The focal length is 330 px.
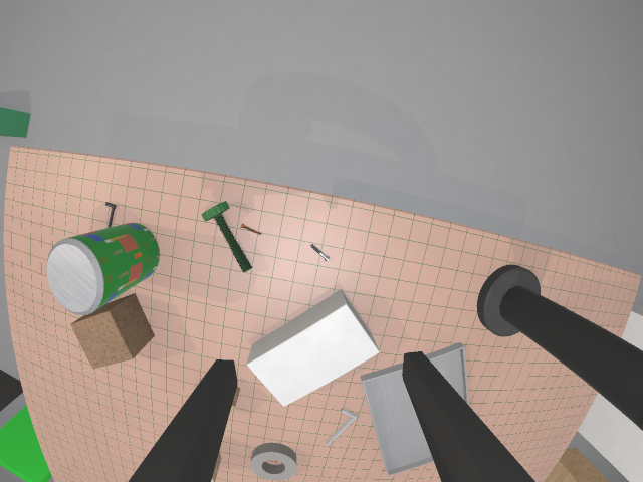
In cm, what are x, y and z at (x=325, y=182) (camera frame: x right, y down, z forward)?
(1.3, -21.4, 118.5)

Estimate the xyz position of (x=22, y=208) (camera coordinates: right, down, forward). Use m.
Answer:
(-0.403, -0.044, 0.313)

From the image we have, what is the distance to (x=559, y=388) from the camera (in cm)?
40.2

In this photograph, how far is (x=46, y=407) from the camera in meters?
0.362

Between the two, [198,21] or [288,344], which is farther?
[198,21]

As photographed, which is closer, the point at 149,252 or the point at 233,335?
the point at 149,252

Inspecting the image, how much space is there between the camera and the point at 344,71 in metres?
1.121

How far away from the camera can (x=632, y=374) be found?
14.2 cm

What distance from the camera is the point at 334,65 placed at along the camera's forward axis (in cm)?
111.6

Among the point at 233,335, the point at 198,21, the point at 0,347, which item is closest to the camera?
the point at 233,335

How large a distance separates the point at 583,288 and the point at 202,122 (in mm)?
1233

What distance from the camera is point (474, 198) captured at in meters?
1.225

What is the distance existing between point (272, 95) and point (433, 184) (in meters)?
0.694

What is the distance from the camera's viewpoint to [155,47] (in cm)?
105.6

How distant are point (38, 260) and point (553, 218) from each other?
173.1 cm

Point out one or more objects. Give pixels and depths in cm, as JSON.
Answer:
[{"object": "can", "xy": [100, 265], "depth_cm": 21.8}, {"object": "bolt", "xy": [319, 252], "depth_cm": 33.9}, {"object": "box", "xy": [311, 349], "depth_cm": 31.0}, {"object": "tray", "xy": [399, 411], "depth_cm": 38.0}, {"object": "hex key", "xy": [112, 213], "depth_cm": 32.0}]

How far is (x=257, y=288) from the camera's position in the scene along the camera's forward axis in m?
0.346

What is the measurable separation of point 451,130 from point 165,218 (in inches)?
45.81
